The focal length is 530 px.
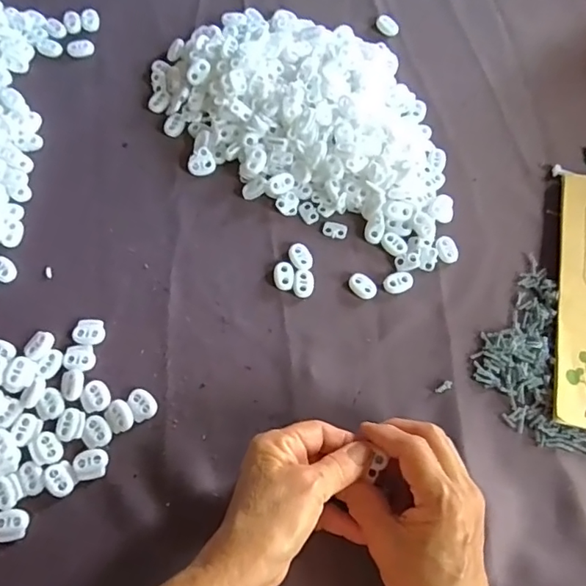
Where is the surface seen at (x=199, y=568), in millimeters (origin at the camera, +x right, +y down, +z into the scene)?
(-48, 142, 270)

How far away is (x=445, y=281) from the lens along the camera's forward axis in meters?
0.411

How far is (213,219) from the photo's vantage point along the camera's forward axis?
0.433 m

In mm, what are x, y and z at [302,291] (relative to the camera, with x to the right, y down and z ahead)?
(8, -1, 405)

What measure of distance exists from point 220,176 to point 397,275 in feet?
0.551

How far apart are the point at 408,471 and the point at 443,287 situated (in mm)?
160

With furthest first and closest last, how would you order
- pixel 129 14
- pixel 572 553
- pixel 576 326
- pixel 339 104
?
pixel 129 14 → pixel 339 104 → pixel 576 326 → pixel 572 553

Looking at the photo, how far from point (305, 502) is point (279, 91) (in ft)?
1.063

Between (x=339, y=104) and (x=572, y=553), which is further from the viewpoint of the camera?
(x=339, y=104)

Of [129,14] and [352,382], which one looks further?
[129,14]

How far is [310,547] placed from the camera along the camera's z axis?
0.339 meters

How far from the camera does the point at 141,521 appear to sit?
34.5 cm

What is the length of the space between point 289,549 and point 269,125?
1.052 ft

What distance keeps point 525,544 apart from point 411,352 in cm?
14.7

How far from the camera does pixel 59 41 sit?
50.4cm

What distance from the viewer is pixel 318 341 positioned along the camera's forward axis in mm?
392

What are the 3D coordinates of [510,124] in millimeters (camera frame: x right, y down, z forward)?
(194, -150, 472)

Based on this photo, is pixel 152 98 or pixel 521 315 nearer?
pixel 521 315

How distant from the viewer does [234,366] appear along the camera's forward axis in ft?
1.264

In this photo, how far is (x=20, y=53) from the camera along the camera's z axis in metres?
0.492

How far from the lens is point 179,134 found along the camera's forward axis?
463mm

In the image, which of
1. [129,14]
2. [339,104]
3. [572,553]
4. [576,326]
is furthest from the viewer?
[129,14]

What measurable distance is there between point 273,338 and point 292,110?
18.9 cm
